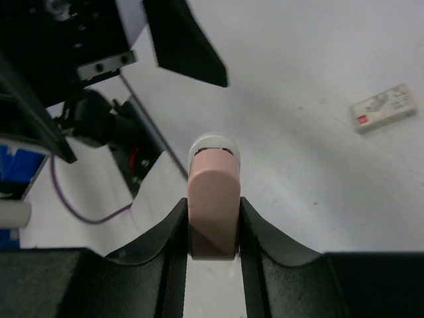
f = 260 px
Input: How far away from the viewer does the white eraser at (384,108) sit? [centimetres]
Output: 26.0 cm.
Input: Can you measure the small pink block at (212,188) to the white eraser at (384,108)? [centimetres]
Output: Estimated: 23.7 cm.
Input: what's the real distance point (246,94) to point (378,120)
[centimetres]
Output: Roughly 18.6 cm in a straight line.
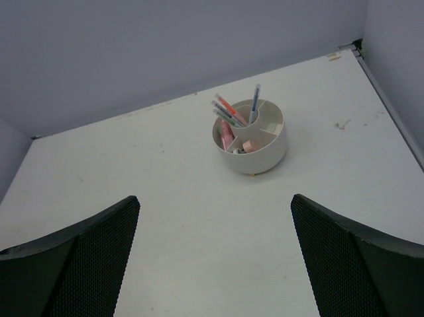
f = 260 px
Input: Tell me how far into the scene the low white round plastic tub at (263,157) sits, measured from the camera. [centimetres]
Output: Estimated at 49.3 cm.
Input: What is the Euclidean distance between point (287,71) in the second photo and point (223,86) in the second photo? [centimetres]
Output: It's about 18.6 cm.
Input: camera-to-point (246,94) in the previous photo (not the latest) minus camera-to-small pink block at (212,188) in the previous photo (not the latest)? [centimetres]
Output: 28.3 cm behind.
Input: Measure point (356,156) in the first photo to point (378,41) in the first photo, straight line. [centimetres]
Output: Approximately 13.5 cm.
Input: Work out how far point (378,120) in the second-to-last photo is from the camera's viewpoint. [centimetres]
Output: Estimated at 26.1 cm.
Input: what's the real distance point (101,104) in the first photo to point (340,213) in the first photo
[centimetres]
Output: Best guess: 39.8 cm.
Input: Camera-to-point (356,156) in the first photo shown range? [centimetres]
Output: About 28.1 cm.
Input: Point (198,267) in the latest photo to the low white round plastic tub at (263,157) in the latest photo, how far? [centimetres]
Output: 24.1 cm
